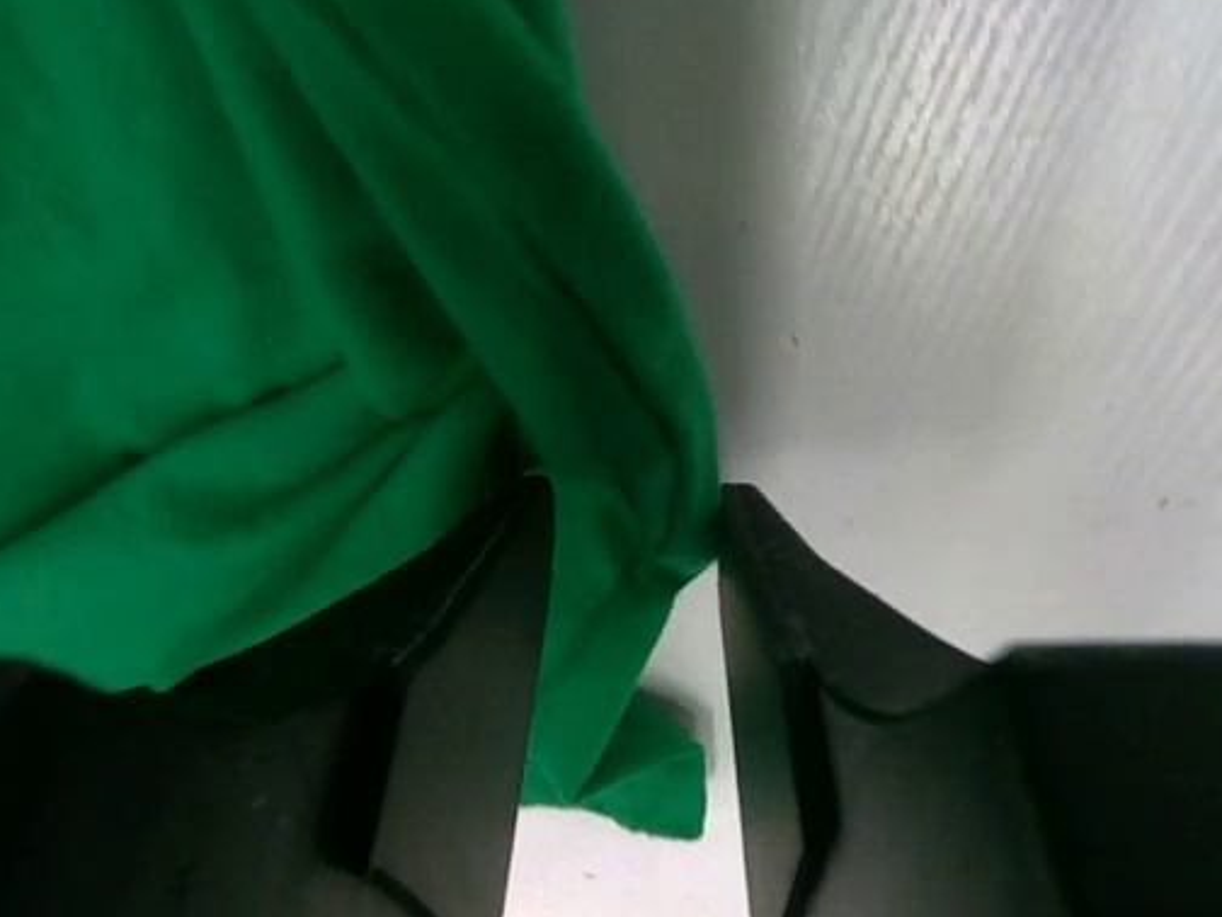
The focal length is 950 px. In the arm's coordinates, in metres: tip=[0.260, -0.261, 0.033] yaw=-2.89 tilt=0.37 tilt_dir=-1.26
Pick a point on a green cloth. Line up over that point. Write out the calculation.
Green cloth: at (277, 241)
Spot straight below the gripper: (634, 492)
Error right in the picture ≈ -0.052 m
Error up in the picture ≈ 0.040 m
Picture right, in the arm's axes = (cos(yaw), sin(yaw)) = (cos(-2.89), sin(-2.89)) = (-0.969, -0.249)
Picture up, in the arm's axes = (-sin(yaw), cos(yaw)) = (0.249, -0.969)
Move = error right · picture right + error up · picture up = -0.052 · (-0.969, -0.249) + 0.040 · (0.249, -0.969) = (0.060, -0.026) m
Goal = tip + move = (0.260, -0.261) + (0.060, -0.026) = (0.320, -0.287) m
Distance to move = √(0.060² + (-0.026)²) = 0.065 m
Lined up already (within 0.02 m)? 0.065 ≥ 0.02, so no
